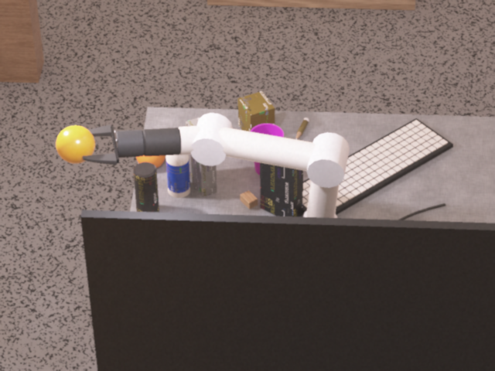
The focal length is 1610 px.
In this image, the depth of the keyboard at pixel (385, 162) is roughly 385 cm.
The distance between the lens and the can at pixel (146, 187) is 367 cm.
The distance between the camera and the surface at (86, 245) comes out to 313 cm.
